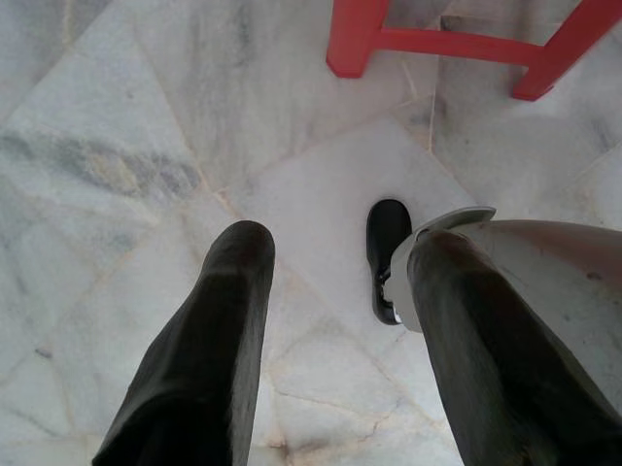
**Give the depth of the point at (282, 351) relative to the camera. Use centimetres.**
In camera coordinates, the point at (282, 351) has a depth of 66.5 cm.

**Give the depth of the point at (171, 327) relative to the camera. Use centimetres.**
In camera coordinates, the point at (171, 327) has a depth of 6.5 cm.

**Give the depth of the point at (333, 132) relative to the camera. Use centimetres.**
In camera coordinates, the point at (333, 132) has a depth of 63.1 cm.

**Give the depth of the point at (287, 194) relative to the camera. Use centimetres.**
In camera coordinates, the point at (287, 194) has a depth of 64.4 cm.

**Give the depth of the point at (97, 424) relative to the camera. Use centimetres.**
In camera coordinates, the point at (97, 424) has a depth of 70.6 cm.

